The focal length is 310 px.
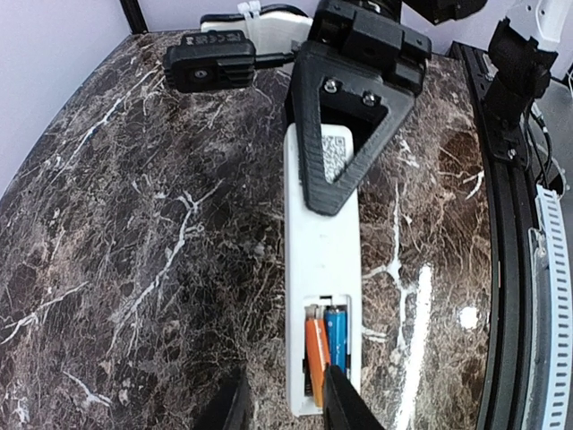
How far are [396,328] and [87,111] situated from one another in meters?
0.56

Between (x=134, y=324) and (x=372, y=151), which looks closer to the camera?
(x=372, y=151)

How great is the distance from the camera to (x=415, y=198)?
0.31 metres

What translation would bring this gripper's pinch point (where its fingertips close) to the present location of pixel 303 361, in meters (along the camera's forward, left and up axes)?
(0.040, -0.009, -0.014)

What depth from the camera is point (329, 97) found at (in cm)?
14.9

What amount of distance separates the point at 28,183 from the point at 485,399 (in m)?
0.66

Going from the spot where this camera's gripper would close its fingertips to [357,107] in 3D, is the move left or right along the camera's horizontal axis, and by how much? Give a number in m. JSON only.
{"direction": "right", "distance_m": 0.038}

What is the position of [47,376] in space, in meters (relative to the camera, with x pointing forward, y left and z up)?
(0.240, 0.257, -0.178)

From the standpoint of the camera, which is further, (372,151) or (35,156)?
(35,156)

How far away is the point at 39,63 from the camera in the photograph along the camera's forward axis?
407mm

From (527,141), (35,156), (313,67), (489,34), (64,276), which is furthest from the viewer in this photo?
(489,34)

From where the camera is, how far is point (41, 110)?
1.460ft

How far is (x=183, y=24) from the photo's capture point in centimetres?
62.3

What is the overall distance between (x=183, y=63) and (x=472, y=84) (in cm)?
46.6

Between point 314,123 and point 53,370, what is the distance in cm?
35.5

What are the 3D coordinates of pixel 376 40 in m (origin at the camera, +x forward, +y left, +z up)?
(0.127, -0.047, 0.084)

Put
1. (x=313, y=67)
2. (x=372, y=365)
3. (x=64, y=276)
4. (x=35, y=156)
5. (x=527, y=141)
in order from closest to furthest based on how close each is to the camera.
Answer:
(x=313, y=67) → (x=372, y=365) → (x=64, y=276) → (x=527, y=141) → (x=35, y=156)

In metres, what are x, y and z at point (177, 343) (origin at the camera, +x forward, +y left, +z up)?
(0.259, 0.094, -0.118)

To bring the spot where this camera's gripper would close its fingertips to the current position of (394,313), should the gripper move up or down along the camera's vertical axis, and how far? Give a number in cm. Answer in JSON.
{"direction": "down", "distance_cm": 3.5}

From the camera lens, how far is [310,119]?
143 millimetres

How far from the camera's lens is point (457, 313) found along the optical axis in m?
0.25

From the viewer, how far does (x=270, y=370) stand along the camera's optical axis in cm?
24.4

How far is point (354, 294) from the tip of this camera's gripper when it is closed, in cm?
6.0

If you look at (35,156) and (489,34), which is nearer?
(35,156)

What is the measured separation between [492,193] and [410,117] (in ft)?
0.48

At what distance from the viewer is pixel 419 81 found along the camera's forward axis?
0.14m

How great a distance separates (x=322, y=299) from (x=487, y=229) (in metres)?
0.26
